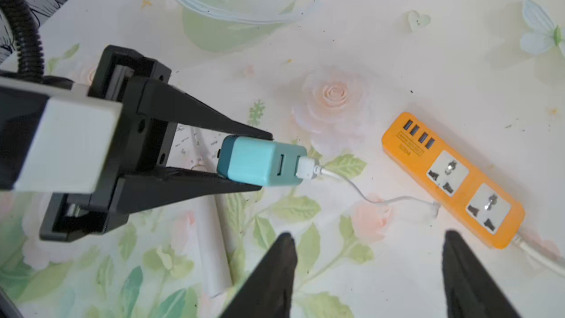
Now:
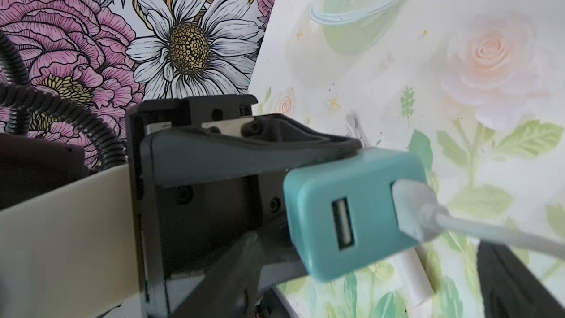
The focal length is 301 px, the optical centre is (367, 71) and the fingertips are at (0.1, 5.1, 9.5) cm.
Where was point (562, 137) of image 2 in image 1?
[363, 170]
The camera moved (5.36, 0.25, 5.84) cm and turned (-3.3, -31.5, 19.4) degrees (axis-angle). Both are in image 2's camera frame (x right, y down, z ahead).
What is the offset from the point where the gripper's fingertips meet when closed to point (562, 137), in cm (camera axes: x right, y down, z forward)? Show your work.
In image 1: (363, 170)
Lens distortion: small, but non-square pixels can throw off triangulation
Depth by eye ≈ 25.6 cm
Right of the camera ≈ 16.5 cm
Down from the camera ≈ 5.2 cm
Offset = (right, down, depth) - fingertips = (16.5, 5.2, 25.6) - (0.1, 5.1, 9.5) = (16.4, 0.1, 16.1) cm
Would closing now pinch that exact spot? no
